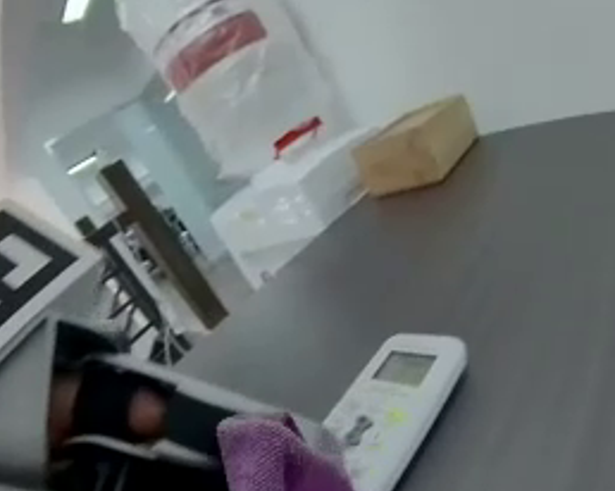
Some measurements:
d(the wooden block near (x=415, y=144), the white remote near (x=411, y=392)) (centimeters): 39.4
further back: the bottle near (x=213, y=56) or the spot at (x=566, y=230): bottle near (x=213, y=56)
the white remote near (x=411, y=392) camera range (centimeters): 16.8
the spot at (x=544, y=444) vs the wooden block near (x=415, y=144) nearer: spot at (x=544, y=444)
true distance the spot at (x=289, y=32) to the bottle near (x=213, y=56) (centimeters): 15.2
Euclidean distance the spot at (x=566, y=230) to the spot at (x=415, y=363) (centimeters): 18.5
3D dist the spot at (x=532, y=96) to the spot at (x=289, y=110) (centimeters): 39.7
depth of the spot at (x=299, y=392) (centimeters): 23.3
